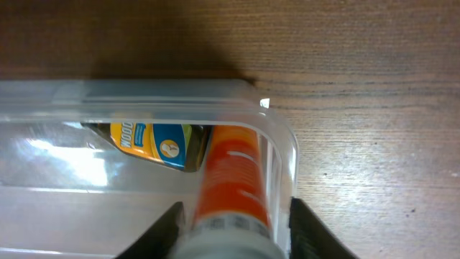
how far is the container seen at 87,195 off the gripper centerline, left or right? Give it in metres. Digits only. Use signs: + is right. -0.15
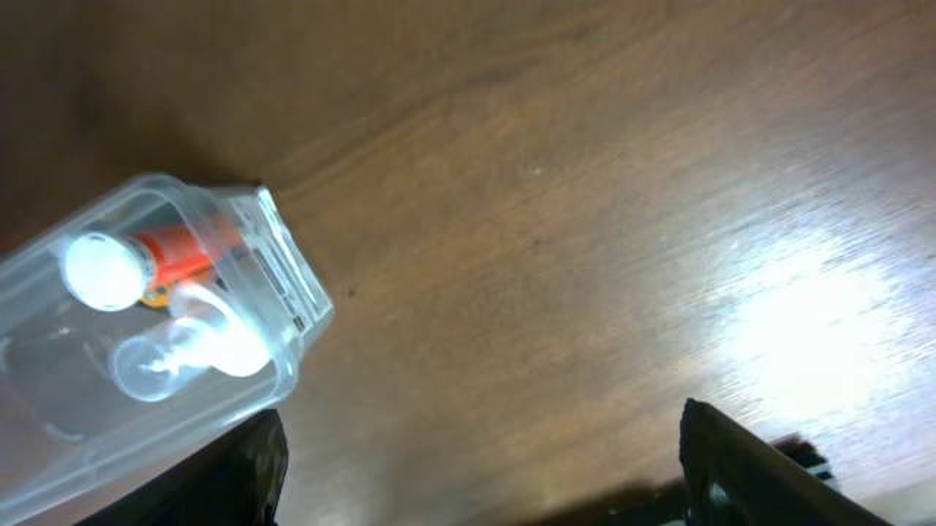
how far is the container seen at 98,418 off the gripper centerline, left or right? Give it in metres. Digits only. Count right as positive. -0.30
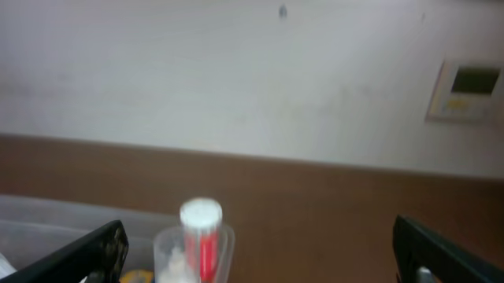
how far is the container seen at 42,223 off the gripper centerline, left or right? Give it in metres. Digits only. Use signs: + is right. -0.23
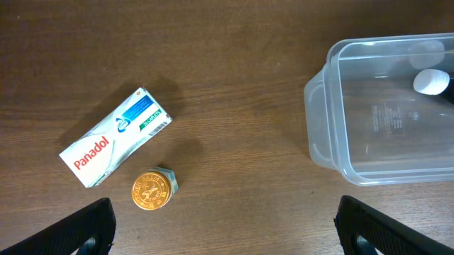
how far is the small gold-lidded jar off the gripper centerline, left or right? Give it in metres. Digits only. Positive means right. -0.07
